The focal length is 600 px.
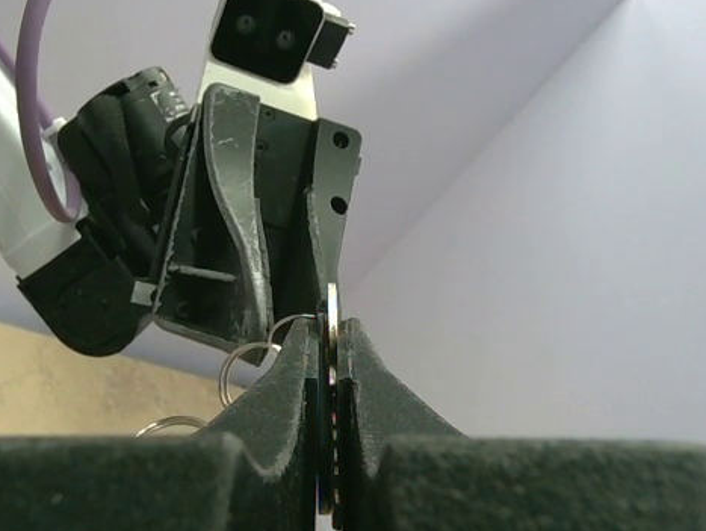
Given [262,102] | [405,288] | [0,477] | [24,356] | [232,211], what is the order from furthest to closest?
1. [405,288]
2. [24,356]
3. [262,102]
4. [232,211]
5. [0,477]

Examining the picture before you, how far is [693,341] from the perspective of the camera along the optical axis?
2.317 ft

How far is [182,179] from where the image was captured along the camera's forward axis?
0.821 ft

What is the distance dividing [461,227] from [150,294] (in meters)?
0.796

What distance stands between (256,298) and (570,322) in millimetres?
709

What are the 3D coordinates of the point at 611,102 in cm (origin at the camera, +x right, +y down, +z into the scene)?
(38.2, -24.2, 88.5)

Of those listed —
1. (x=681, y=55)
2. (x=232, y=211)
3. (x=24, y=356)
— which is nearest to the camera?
(x=232, y=211)

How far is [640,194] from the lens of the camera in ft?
2.651

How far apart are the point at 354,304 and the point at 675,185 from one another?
54.6cm

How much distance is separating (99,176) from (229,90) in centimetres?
12.0

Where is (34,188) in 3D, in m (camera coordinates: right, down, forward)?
(-0.170, -0.041, 0.310)

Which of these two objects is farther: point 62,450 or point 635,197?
point 635,197

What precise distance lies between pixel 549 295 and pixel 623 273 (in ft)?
0.336

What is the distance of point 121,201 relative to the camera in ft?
1.041

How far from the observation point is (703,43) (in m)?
0.821

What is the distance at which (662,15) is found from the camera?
2.877 ft

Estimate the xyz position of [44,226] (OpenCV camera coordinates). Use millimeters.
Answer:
(-167, -21, 314)

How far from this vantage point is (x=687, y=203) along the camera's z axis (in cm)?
76.5

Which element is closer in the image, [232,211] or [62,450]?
[62,450]

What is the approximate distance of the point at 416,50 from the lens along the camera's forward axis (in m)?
0.847

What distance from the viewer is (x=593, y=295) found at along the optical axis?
0.804 m

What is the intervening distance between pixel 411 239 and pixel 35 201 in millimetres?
788
